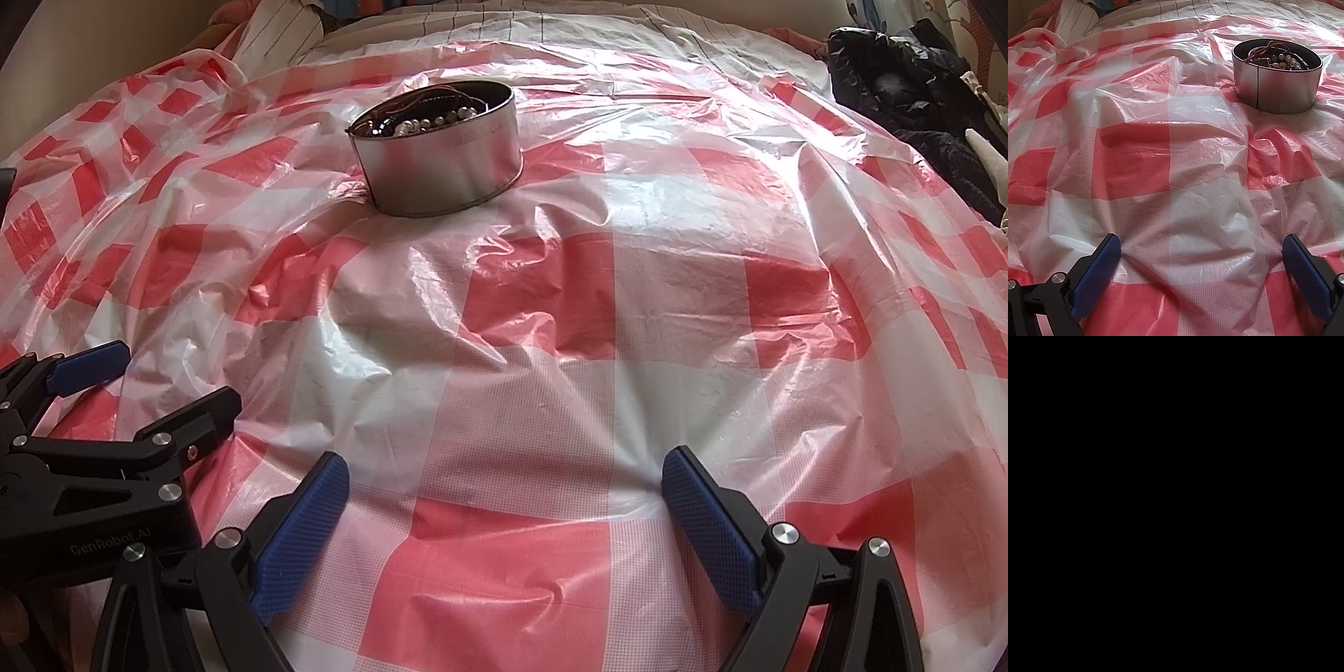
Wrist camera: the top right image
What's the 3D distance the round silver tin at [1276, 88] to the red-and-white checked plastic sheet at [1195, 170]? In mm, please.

approx. 118 millimeters

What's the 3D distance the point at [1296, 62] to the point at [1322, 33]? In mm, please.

approx. 354 millimeters

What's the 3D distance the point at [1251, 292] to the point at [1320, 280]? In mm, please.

approx. 37 millimeters

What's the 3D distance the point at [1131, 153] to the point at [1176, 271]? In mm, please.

approx. 80 millimeters

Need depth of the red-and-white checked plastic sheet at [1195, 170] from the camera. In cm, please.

approx. 11.9 centimeters

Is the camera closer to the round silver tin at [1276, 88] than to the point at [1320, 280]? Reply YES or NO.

NO

